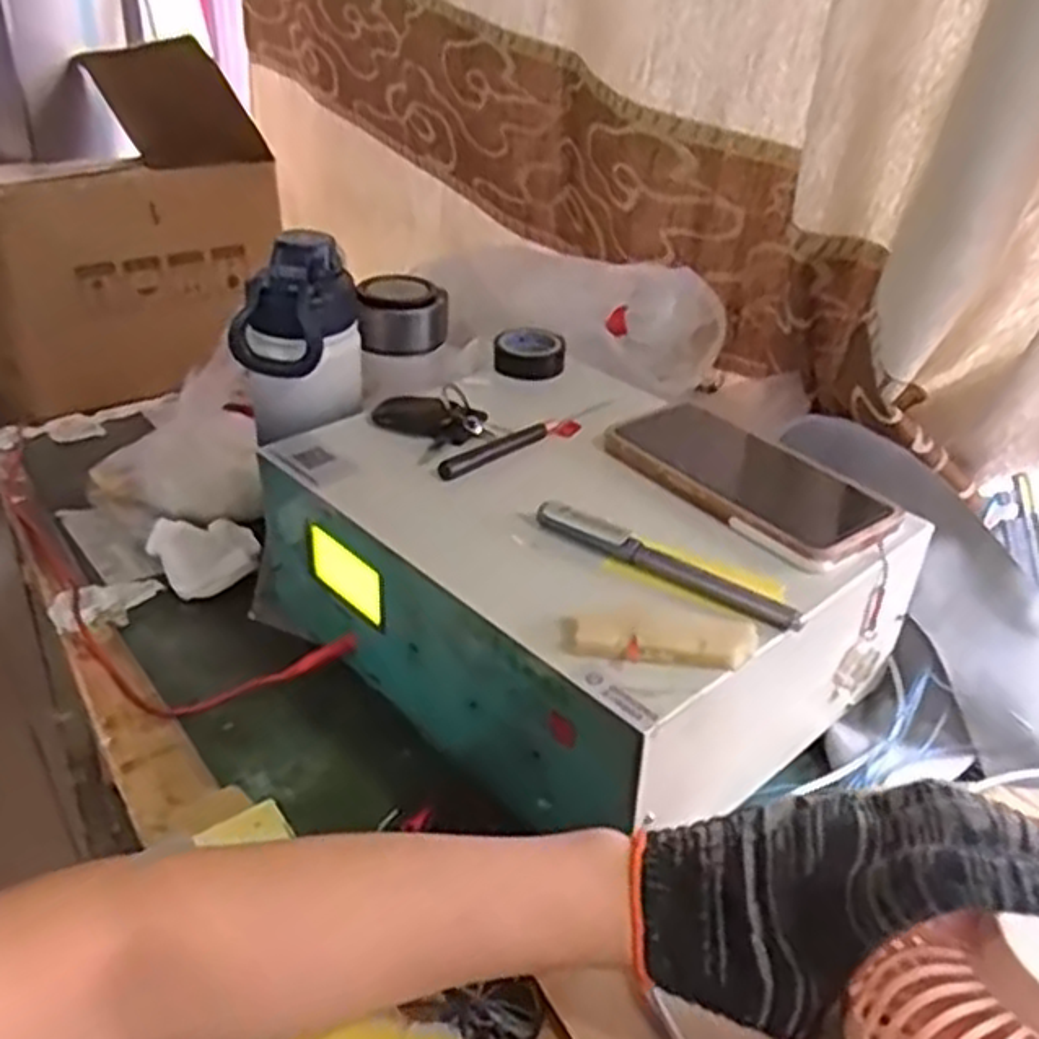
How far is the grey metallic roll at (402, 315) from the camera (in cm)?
70.2
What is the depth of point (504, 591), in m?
0.53
